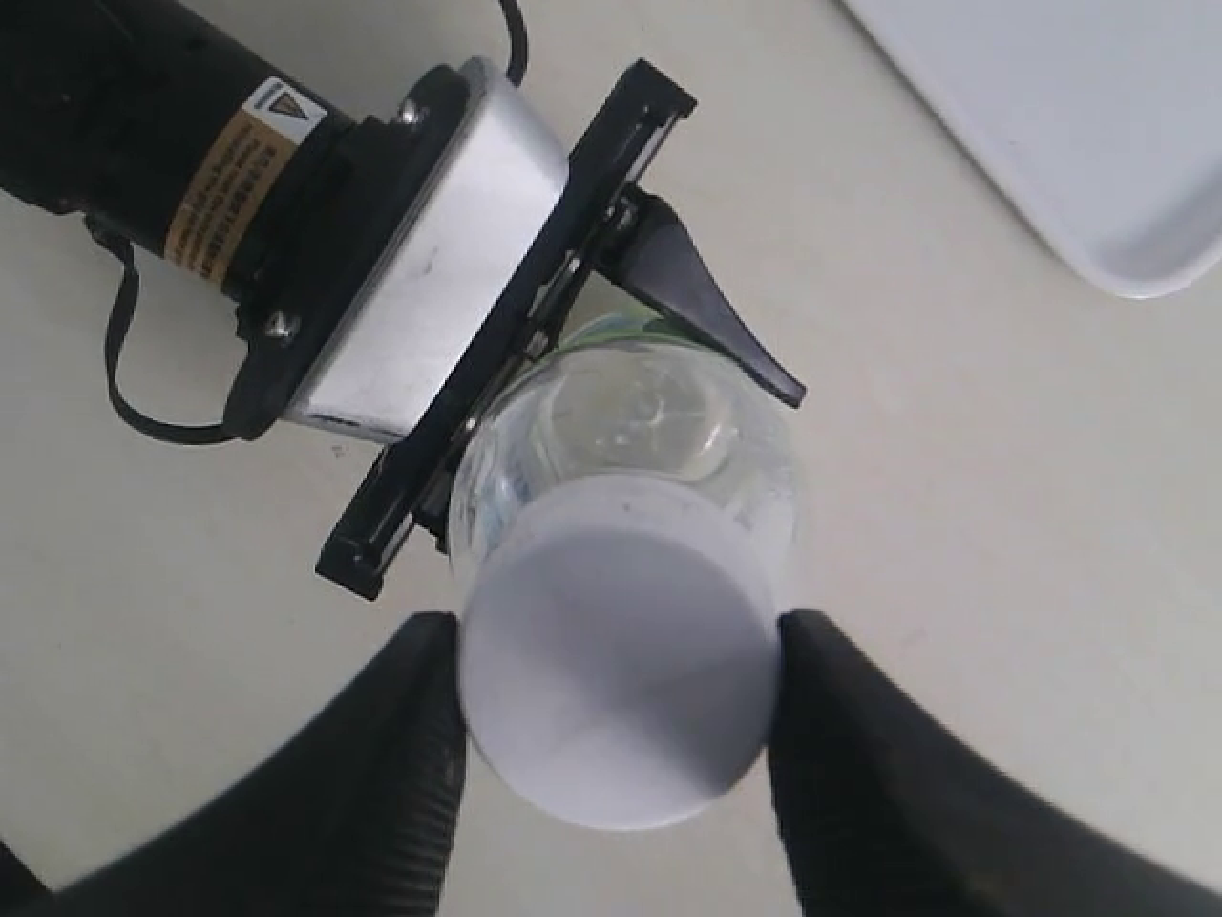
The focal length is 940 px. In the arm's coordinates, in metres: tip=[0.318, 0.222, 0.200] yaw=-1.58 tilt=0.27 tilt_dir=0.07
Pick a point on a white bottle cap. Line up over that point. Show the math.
White bottle cap: pixel (621, 660)
Going straight down, the gripper lands at: (620, 684)
Gap right in the picture ≈ 0.000 m
Gap up in the picture ≈ 0.008 m
Picture right, in the arm's axes = (cos(yaw), sin(yaw)) = (cos(-1.58), sin(-1.58)) = (-0.009, -1.000)
Picture up, in the arm's axes = (-sin(yaw), cos(yaw)) = (1.000, -0.009)
Move = gap right × picture right + gap up × picture up = 0.000 × (-0.009, -1.000) + 0.008 × (1.000, -0.009) = (0.008, 0.000) m
New position = tip + move = (0.318, 0.222) + (0.008, 0.000) = (0.326, 0.222) m
Length of the move = √(0.008² + 0.000²) = 0.008 m
Lined up before the move (within 0.02 m)? 0.008 < 0.02, so yes
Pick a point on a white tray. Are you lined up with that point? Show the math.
White tray: pixel (1083, 104)
Going straight down, the gripper lands at: (620, 684)
Gap right in the picture ≈ 0.168 m
Gap up in the picture ≈ 0.132 m
Picture right, in the arm's axes = (cos(yaw), sin(yaw)) = (cos(-1.58), sin(-1.58)) = (-0.009, -1.000)
Picture up, in the arm's axes = (-sin(yaw), cos(yaw)) = (1.000, -0.009)
Move = gap right × picture right + gap up × picture up = 0.168 × (-0.009, -1.000) + 0.132 × (1.000, -0.009) = (0.130, -0.169) m
New position = tip + move = (0.318, 0.222) + (0.130, -0.169) = (0.448, 0.053) m
Length of the move = √(0.130² + (-0.169)²) = 0.213 m
Lined up (within 0.02 m)? 0.213 ≥ 0.02, so no
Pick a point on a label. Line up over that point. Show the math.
Label: pixel (256, 144)
Going straight down, the gripper lands at: (620, 684)
Gap right in the picture ≈ -0.091 m
Gap up in the picture ≈ 0.089 m
Picture right, in the arm's axes = (cos(yaw), sin(yaw)) = (cos(-1.58), sin(-1.58)) = (-0.009, -1.000)
Picture up, in the arm's axes = (-sin(yaw), cos(yaw)) = (1.000, -0.009)
Move = gap right × picture right + gap up × picture up = -0.091 × (-0.009, -1.000) + 0.089 × (1.000, -0.009) = (0.090, 0.090) m
New position = tip + move = (0.318, 0.222) + (0.090, 0.090) = (0.408, 0.312) m
Length of the move = √(0.090² + 0.090²) = 0.127 m
Lined up before the move (within 0.02 m)? 0.127 ≥ 0.02, so no
